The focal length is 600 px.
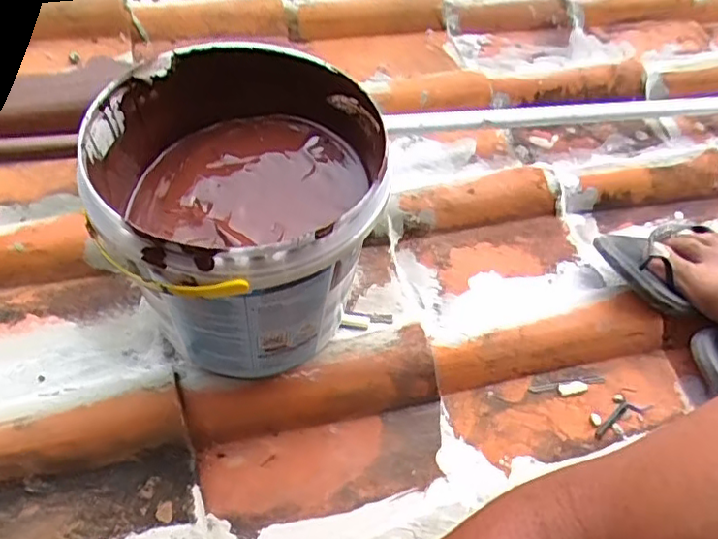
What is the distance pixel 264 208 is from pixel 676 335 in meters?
0.442

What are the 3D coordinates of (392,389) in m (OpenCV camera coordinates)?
(0.030, 0.104, 0.523)

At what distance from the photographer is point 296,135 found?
489 mm

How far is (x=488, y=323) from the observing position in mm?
634

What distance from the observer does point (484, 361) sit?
568mm

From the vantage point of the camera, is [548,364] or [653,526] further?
[548,364]

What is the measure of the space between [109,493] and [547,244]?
515mm

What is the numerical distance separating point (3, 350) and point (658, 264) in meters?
0.625

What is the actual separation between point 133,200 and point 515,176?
1.423 feet

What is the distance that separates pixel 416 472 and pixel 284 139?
301 millimetres

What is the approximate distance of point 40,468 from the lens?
45.2 cm

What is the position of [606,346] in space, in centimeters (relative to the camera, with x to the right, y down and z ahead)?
(24.7, 7.7, 60.1)

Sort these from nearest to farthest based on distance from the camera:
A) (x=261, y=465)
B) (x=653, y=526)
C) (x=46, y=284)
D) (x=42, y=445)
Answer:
(x=653, y=526) < (x=42, y=445) < (x=261, y=465) < (x=46, y=284)

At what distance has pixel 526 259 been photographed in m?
0.682

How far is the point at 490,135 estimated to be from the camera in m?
0.756

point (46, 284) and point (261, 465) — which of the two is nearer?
point (261, 465)

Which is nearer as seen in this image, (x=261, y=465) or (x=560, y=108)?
(x=261, y=465)

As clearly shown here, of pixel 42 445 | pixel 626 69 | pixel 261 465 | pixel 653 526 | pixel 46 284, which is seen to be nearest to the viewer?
pixel 653 526

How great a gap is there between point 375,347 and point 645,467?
0.314 metres

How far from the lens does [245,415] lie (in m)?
0.509

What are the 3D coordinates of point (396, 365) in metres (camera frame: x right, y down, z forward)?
(0.033, 0.084, 0.520)

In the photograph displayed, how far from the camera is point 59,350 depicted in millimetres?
522

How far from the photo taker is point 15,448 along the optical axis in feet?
1.462
